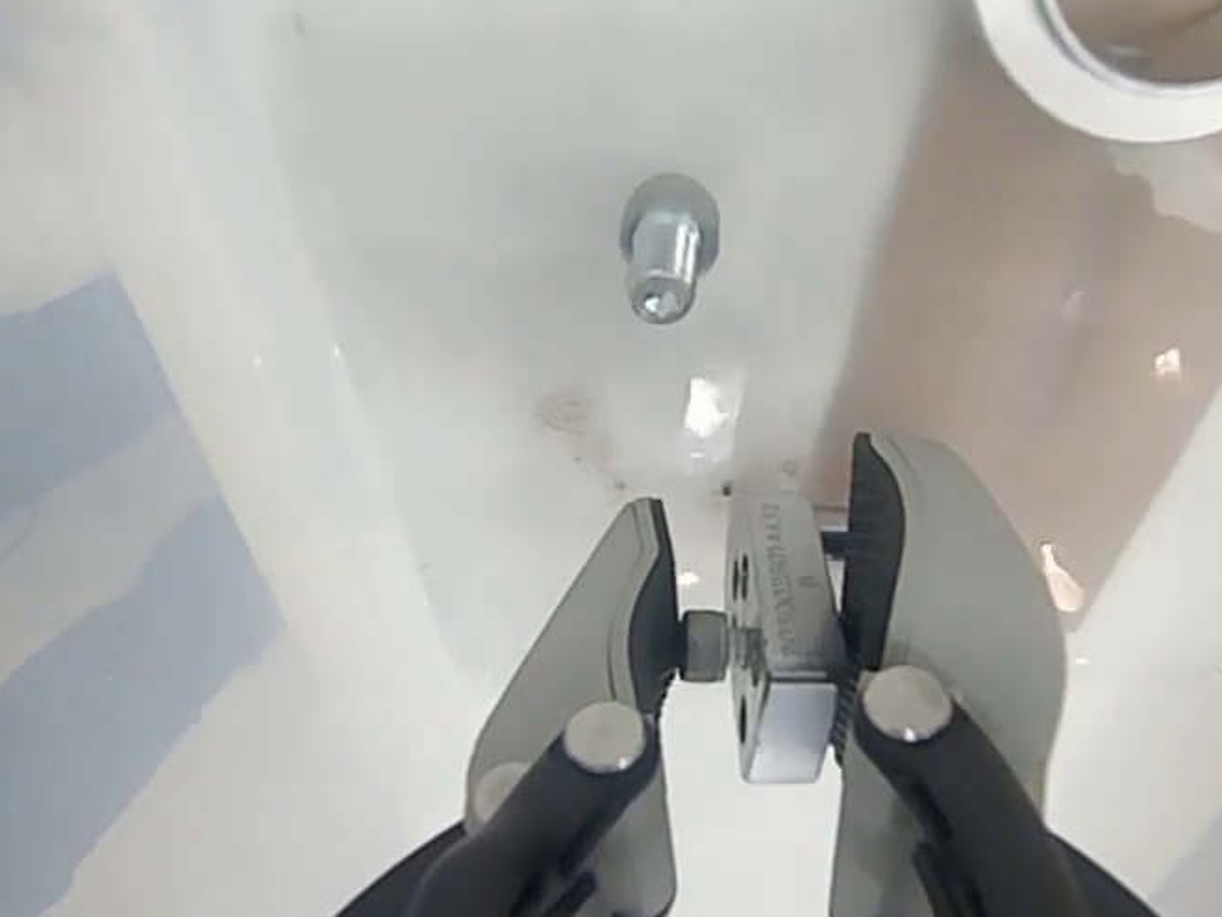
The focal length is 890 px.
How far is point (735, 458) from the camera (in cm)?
14.3
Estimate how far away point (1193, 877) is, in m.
0.255
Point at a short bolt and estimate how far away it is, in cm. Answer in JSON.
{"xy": [671, 247], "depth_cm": 11.3}
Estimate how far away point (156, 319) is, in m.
0.114
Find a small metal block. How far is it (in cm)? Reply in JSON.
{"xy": [778, 658], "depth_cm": 10.9}
